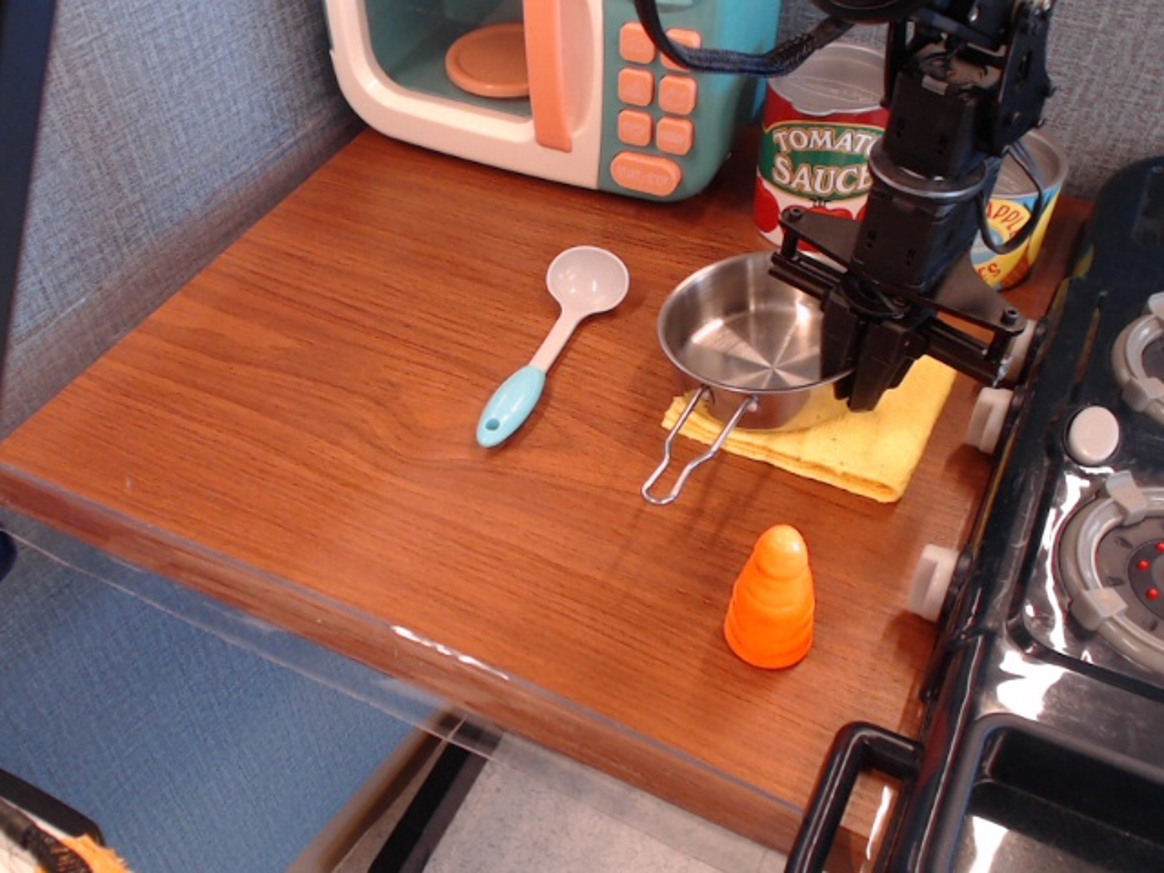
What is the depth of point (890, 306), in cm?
43.1
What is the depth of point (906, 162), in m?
0.383
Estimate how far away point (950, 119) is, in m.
0.363
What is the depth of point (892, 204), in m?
0.396
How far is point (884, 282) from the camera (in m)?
0.413
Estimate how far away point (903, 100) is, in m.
0.372
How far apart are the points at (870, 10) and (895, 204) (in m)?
0.117
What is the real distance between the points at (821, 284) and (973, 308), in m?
0.065
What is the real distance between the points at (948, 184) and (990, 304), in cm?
5.3
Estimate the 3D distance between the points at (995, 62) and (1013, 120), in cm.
2.1
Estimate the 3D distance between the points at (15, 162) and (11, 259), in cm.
1.3
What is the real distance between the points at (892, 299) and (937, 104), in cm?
9.0
